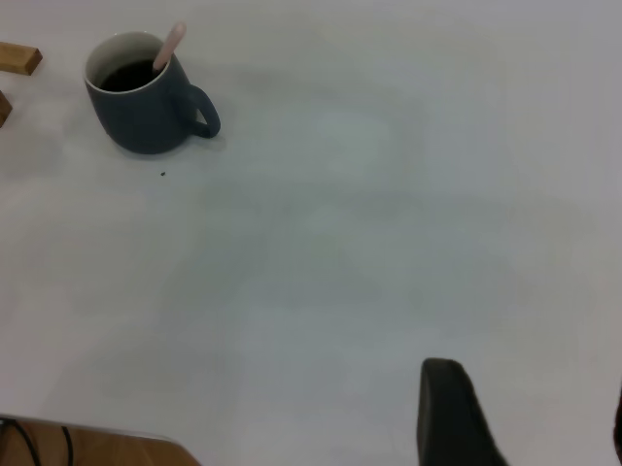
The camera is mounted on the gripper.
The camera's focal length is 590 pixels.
How far from the cup seen at x=147, y=102 is the point at x=223, y=189?
=> around 0.09 m
I wonder if the point at x=604, y=423 is further away from the camera than the point at x=223, y=189. (yes/no)
=> no
What's the distance from my viewpoint to the cup seen at x=147, y=102?
=> around 0.47 m
The point at x=288, y=157 or the point at x=558, y=336: which one is nearer the camera?
=> the point at x=558, y=336
